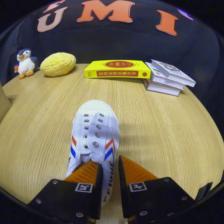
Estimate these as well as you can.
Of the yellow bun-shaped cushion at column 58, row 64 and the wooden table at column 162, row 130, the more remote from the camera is the yellow bun-shaped cushion.
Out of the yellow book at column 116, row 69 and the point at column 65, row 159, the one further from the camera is the yellow book at column 116, row 69.
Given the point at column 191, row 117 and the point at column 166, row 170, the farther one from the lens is the point at column 191, row 117.
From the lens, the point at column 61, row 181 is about 0.064 metres away.
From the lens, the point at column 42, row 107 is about 0.249 metres away.
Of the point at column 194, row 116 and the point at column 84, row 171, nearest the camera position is the point at column 84, row 171.
